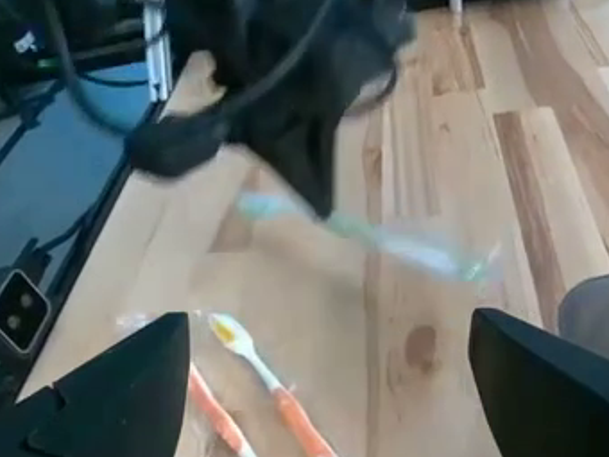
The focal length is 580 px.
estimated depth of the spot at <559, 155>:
0.41 meters
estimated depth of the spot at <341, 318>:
0.35 meters
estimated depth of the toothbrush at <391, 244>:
0.38 meters
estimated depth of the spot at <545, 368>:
0.08 meters
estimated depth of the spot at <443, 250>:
0.37 meters
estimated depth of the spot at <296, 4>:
0.27 meters
